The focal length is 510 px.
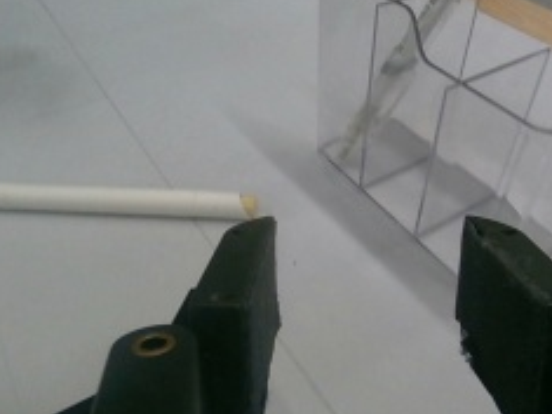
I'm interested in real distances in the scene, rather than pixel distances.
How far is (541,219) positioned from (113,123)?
24.1 cm

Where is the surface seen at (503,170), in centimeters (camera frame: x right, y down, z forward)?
(7.9, -1.3, 17.1)

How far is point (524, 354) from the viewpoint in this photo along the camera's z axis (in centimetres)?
7.2

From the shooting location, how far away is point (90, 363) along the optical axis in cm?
19.8

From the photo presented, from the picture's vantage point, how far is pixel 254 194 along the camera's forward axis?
26.3cm

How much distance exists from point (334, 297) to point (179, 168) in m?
0.118

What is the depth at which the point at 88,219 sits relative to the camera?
256mm

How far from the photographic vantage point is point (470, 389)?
0.180 metres

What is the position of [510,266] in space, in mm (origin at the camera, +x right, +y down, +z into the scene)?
(37, 10, 78)

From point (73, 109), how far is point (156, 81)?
5.5cm

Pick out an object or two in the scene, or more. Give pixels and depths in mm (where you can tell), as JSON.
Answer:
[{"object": "white stick", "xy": [102, 201], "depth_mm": 252}, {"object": "clear divided box", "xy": [482, 99]}]

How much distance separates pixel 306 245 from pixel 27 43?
0.925ft

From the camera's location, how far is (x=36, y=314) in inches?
8.53

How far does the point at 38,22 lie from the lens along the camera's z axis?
0.415 metres

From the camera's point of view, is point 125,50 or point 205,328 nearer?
point 205,328

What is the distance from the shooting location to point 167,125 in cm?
31.0

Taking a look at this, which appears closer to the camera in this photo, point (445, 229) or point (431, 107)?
point (431, 107)
